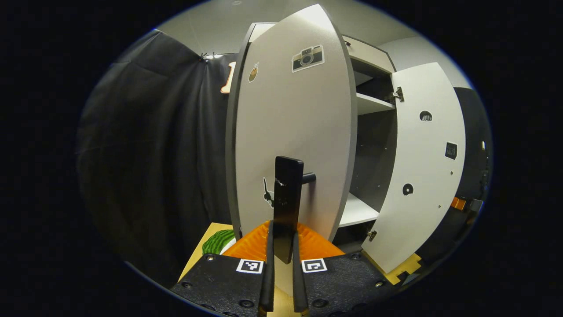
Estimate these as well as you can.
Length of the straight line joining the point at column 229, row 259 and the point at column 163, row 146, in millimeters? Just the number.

723

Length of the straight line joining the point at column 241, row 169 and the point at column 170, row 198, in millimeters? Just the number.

640

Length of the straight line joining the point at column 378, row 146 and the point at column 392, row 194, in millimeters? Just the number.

217

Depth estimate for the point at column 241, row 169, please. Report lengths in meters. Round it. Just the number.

0.27

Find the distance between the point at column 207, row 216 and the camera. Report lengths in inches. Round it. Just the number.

34

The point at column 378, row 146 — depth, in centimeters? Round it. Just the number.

46

